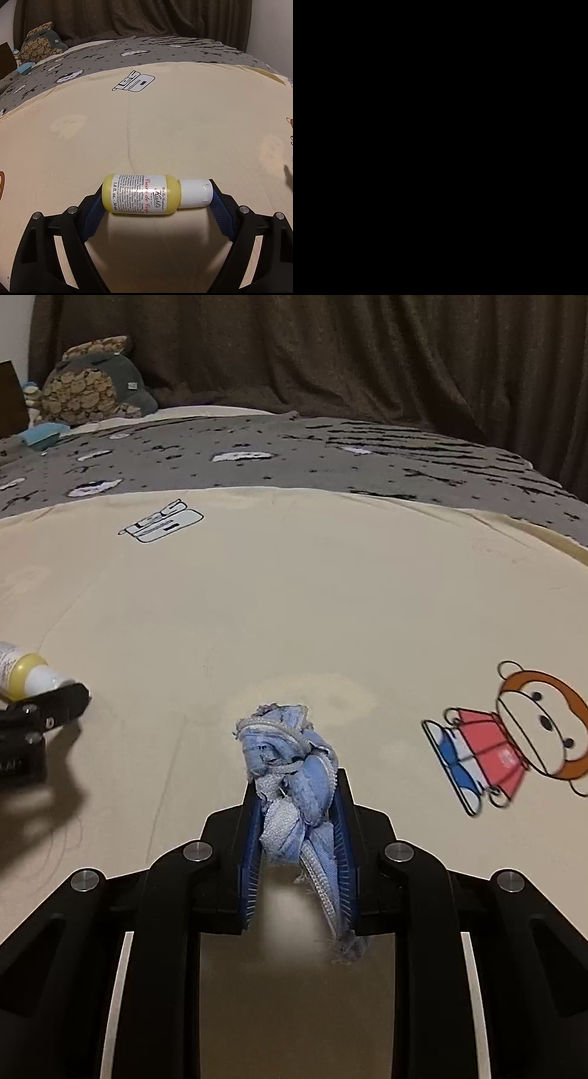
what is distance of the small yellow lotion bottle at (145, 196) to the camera 3.4 inches
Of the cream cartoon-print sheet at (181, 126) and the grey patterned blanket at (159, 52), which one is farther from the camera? the grey patterned blanket
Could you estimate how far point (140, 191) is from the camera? 3.5 inches
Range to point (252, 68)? 11.6 inches
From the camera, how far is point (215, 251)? 3.0 inches
